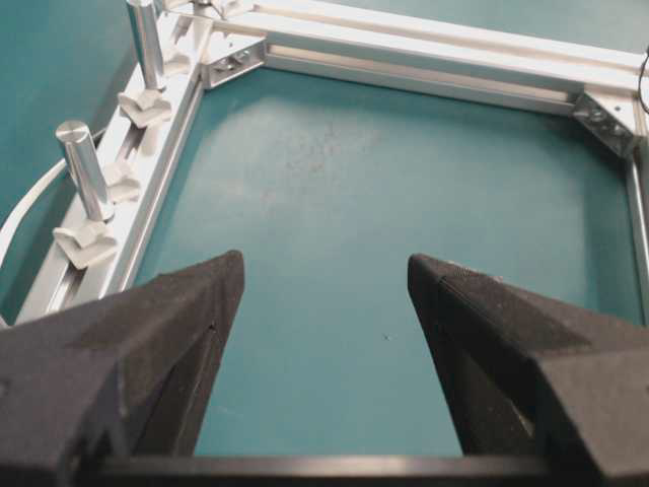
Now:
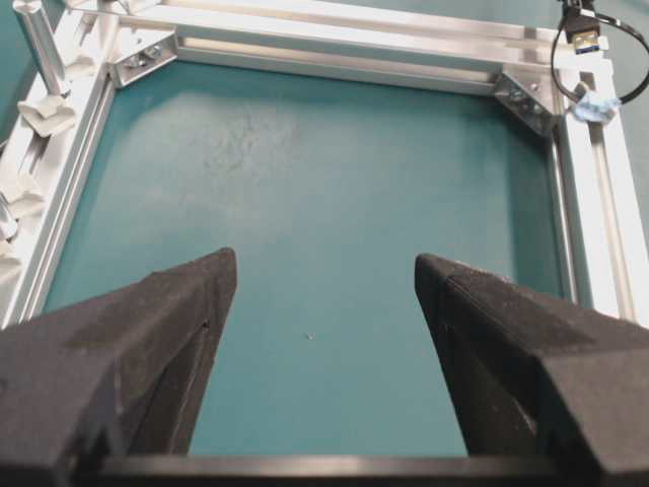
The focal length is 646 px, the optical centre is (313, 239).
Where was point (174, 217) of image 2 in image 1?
[257, 214]
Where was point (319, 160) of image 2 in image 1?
[399, 168]
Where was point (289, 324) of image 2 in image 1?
[367, 323]
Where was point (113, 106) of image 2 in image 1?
[201, 106]
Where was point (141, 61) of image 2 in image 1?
[230, 65]
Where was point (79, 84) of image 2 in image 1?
[175, 81]
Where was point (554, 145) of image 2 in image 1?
[634, 168]
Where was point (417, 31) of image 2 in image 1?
[500, 49]
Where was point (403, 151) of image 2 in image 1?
[481, 164]
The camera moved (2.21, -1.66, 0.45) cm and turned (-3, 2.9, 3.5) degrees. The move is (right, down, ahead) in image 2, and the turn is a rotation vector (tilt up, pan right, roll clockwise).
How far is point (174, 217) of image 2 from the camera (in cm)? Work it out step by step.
In image 1: (257, 214)
Lens distortion: small
Without the rotation = (257, 214) rotated by (3, -2.9, -3.5) degrees = (221, 184)
Parallax in x = 221 - 174 = 47 px
Pixels from centre = 221 - 313 = -92 px
Depth = (focal length × move right - pixels from centre × move ahead) / parallax = (646 × 2.21 - (-92) × 0.45) / 47 = (1427.66 - (-41.4)) / 47 = 1469.06 / 47 = 31.3 cm
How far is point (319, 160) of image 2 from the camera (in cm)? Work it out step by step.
In image 1: (399, 168)
Lens distortion: small
Without the rotation = (399, 168) rotated by (3, -2.9, -3.5) degrees = (361, 130)
Parallax in x = 361 - 319 = 42 px
Pixels from centre = 361 - 313 = 48 px
Depth = (focal length × move right - pixels from centre × move ahead) / parallax = (646 × 2.21 - 48 × 0.45) / 42 = (1427.66 - 21.6) / 42 = 1406.06 / 42 = 33.5 cm
